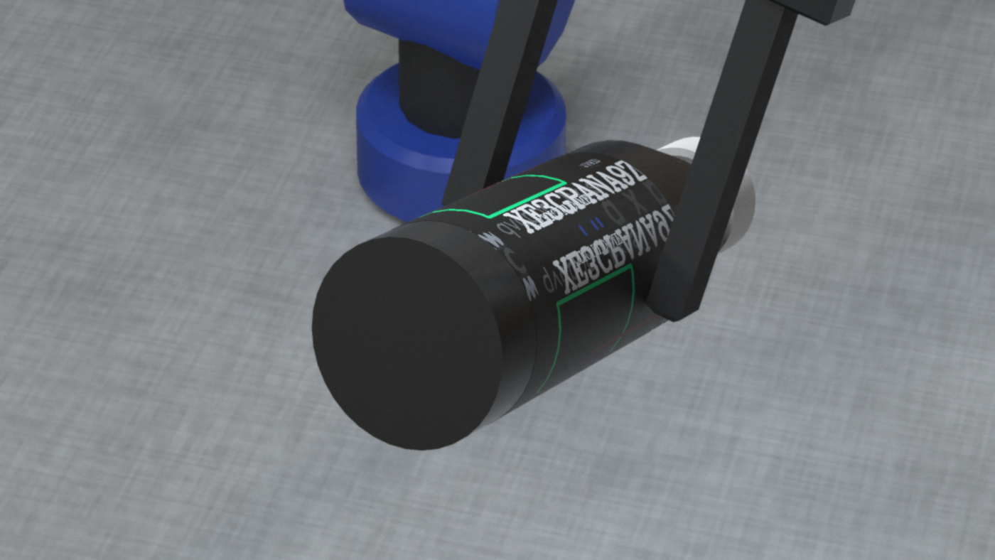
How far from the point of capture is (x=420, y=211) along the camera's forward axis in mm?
1150

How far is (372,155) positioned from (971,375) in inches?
9.46

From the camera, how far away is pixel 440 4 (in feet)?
3.61

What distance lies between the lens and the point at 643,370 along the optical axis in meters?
1.10

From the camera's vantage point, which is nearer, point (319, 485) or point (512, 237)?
point (512, 237)

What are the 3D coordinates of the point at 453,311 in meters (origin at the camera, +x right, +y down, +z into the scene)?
(-0.009, 0.007, 0.629)

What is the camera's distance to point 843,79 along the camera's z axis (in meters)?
1.24

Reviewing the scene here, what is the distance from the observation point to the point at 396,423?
642 mm

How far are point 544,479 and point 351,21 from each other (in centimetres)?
29.3

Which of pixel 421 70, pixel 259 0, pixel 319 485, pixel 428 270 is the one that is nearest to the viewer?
pixel 428 270

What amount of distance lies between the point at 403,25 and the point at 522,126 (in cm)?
6.7

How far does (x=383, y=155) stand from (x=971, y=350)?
0.759 ft

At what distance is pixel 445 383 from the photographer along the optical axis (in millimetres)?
634

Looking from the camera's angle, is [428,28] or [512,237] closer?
[512,237]

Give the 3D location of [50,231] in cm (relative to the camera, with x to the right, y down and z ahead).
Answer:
(-17.0, -1.9, 115.6)

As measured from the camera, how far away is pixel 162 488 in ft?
3.43

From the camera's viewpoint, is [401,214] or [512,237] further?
[401,214]

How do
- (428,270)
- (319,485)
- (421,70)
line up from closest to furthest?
(428,270) < (319,485) < (421,70)

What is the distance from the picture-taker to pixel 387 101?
116.5cm

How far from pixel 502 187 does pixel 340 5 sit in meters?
0.62

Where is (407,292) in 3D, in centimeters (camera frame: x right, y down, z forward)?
(-1.9, 0.3, 63.3)

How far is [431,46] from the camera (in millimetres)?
1122

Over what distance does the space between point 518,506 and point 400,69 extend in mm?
197
